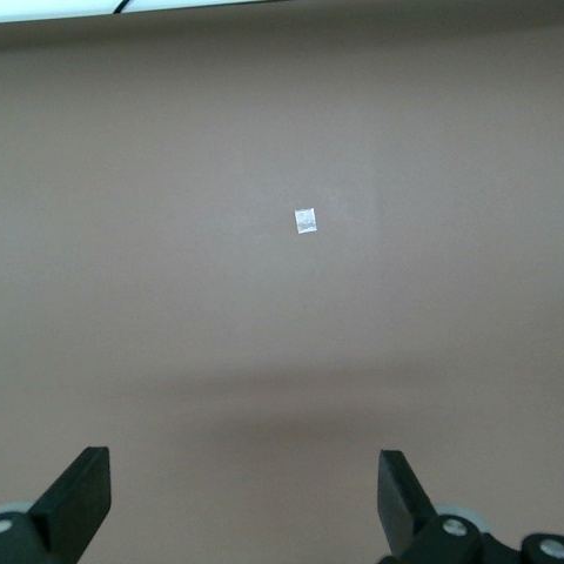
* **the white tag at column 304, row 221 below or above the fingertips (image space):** Above.
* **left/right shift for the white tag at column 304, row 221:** 4.9 centimeters right.
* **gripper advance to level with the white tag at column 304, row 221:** 42.8 centimeters.
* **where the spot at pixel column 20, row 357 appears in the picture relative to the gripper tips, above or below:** Above.
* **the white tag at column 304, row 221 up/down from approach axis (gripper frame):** 10.9 centimeters up.
